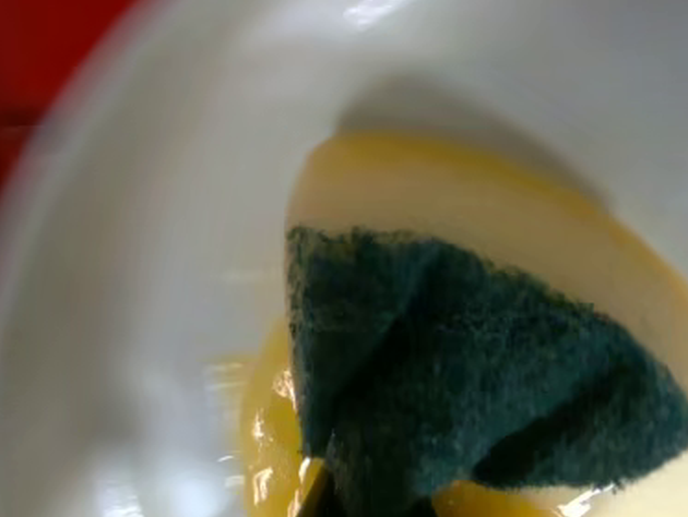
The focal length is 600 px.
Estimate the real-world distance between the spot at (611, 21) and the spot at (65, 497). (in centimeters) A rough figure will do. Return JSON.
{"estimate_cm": 11}

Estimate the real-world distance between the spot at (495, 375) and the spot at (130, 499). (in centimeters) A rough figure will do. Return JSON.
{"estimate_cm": 7}

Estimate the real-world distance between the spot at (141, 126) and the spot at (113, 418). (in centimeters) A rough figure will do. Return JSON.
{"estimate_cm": 5}

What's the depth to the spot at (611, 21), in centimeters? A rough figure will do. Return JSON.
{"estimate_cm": 8}

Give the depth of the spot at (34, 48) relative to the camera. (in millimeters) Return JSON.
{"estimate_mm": 80}

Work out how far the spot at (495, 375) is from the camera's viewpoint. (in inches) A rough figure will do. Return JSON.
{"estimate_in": 3}

